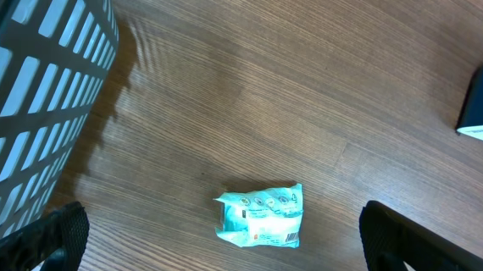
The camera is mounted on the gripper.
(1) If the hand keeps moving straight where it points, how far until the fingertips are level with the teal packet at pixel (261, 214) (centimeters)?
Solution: 16.5
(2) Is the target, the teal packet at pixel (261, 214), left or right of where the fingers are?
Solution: right
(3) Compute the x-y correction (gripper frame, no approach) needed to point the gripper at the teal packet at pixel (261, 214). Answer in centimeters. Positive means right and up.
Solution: (4.2, -16.6)
